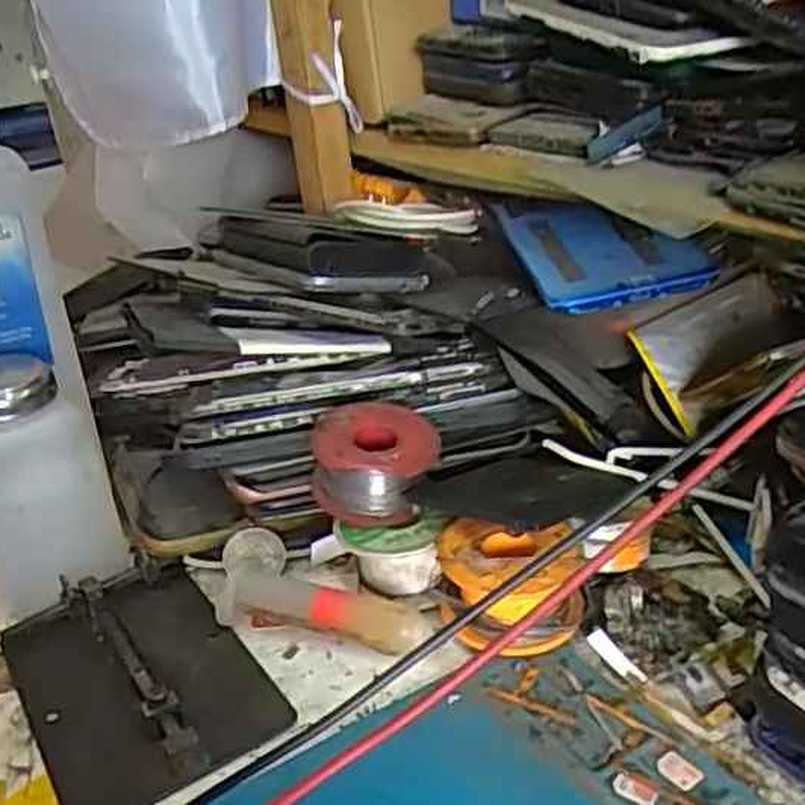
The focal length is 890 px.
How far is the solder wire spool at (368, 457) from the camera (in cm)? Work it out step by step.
Edge pixels: (310, 450), (441, 450)
Physical span: about 5.6 cm
Span in pixels = 441 - 310 = 131 px
Distance from the camera = focal length * physical span / span in pixels = 890 * 5.6 / 131 = 38.0 cm
